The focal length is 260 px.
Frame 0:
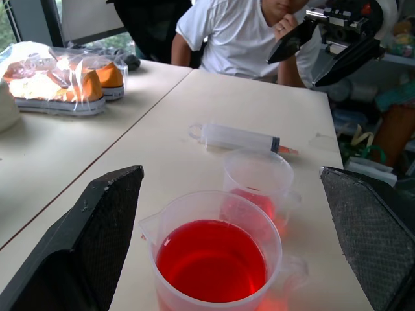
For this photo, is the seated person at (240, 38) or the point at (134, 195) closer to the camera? The point at (134, 195)
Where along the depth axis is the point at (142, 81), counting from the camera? 643 millimeters
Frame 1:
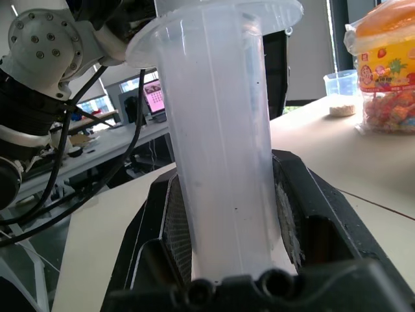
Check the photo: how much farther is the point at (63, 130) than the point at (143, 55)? 192 millimeters
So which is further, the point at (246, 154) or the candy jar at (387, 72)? The candy jar at (387, 72)
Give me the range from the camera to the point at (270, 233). 82 millimeters
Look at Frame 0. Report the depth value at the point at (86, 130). 450 millimeters
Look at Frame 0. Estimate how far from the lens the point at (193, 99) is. 588 millimeters
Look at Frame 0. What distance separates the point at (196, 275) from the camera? 217 millimeters
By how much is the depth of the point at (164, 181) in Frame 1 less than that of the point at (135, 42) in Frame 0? 1013 millimeters
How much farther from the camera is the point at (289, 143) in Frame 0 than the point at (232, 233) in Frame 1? 392 millimeters
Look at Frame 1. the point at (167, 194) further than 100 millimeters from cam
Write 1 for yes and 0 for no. 0
